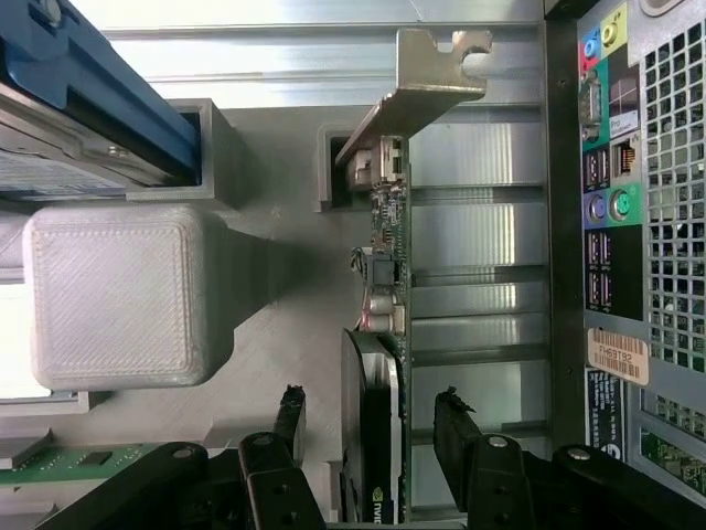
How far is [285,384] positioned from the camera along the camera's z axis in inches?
8.24

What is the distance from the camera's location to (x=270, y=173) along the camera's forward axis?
0.205m

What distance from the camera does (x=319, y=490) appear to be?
21.1 cm

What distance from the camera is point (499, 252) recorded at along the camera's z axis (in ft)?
0.703

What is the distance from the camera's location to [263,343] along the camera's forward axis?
0.208m

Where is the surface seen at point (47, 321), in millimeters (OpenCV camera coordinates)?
(-46, 8, 64)

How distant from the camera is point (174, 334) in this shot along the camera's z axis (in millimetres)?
65

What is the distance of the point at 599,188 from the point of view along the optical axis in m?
0.184

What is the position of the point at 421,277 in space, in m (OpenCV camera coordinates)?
(0.034, 0.004, 0.214)

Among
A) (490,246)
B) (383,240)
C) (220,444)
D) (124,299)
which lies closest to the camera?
(124,299)

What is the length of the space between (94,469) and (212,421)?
51mm

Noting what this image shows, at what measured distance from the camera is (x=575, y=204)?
19.7cm

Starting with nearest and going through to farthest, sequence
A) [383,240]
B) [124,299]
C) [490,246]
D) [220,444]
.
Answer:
[124,299]
[383,240]
[220,444]
[490,246]

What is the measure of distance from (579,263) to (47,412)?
250mm

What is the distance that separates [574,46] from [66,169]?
210 millimetres

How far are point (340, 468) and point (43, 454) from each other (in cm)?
13.5

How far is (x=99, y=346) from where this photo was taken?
0.064 m

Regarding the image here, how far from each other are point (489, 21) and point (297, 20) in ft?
0.305

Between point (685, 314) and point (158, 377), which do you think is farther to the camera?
point (685, 314)

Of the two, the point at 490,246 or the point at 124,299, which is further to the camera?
the point at 490,246

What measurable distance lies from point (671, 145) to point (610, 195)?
0.110ft

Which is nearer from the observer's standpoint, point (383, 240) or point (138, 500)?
point (138, 500)

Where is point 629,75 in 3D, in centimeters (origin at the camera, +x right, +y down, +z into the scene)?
(10.5, -7.4, 16.3)
